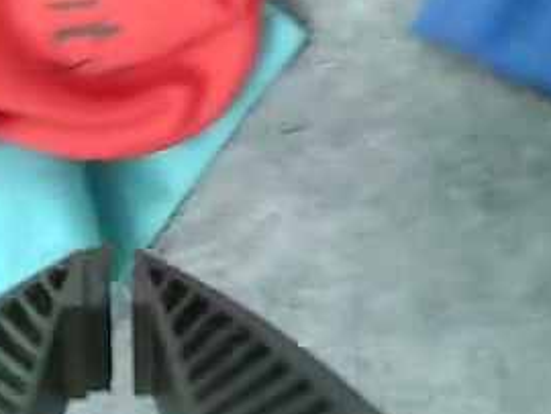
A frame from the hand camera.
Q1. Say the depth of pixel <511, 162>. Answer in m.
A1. 0.260 m

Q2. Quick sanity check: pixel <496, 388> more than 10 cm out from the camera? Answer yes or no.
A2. yes

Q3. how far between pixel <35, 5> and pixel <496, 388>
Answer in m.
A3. 0.154 m

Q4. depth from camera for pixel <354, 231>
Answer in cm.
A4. 25.9 cm

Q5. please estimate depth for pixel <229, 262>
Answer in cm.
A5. 26.0 cm

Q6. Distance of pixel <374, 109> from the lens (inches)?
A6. 10.2 in

